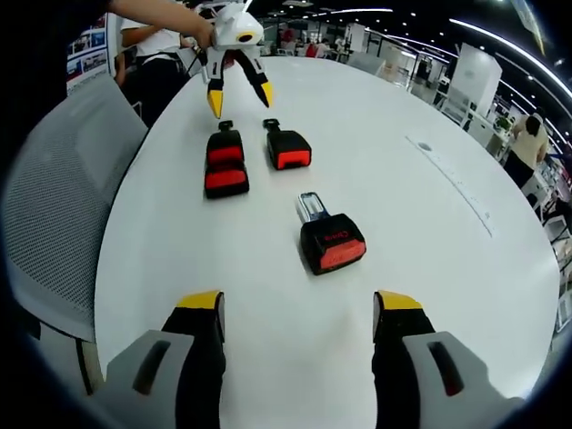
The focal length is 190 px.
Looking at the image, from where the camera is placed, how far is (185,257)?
166 millimetres

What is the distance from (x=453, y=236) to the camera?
193mm

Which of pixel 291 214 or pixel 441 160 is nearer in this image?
pixel 291 214

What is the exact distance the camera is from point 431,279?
157 mm

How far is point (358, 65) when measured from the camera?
119.0 centimetres

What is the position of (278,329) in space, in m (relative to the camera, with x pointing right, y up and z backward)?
(-0.006, -0.091, -0.133)

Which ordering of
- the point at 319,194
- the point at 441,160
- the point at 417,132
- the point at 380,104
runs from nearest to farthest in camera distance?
the point at 319,194 → the point at 441,160 → the point at 417,132 → the point at 380,104

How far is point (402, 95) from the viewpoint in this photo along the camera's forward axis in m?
0.71

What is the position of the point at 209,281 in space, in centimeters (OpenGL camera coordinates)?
(-6.8, -5.9, -15.4)

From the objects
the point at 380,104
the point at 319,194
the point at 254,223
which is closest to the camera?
the point at 254,223

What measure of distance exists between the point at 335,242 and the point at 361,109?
45.9 cm

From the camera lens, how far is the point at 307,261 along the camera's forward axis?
171 mm

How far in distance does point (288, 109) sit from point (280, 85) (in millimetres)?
243

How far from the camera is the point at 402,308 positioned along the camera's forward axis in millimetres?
76

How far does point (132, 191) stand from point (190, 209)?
12.4 cm

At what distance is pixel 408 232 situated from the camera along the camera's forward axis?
196 mm

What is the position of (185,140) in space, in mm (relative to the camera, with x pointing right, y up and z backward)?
(-186, 136, -303)

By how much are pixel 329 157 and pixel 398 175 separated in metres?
0.12

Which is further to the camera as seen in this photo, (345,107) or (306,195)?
(345,107)

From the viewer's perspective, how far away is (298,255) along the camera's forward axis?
17.5 centimetres

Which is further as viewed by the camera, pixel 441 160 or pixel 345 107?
pixel 345 107

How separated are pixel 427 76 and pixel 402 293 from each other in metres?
5.83

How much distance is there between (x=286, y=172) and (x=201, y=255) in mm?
149
